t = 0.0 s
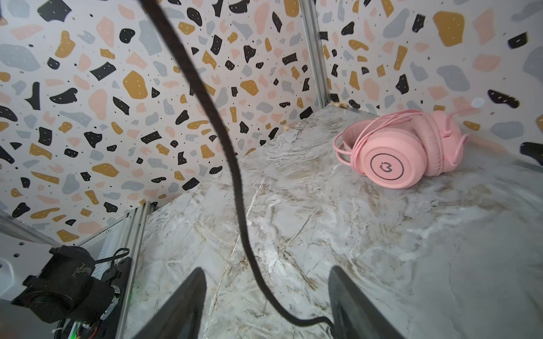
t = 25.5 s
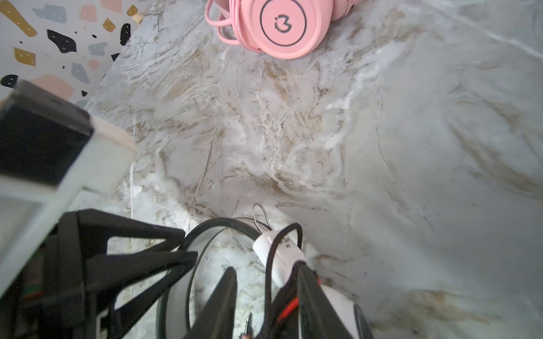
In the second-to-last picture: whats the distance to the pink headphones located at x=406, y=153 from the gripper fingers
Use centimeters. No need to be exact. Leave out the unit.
30

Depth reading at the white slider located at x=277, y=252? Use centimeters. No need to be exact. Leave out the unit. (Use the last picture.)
14

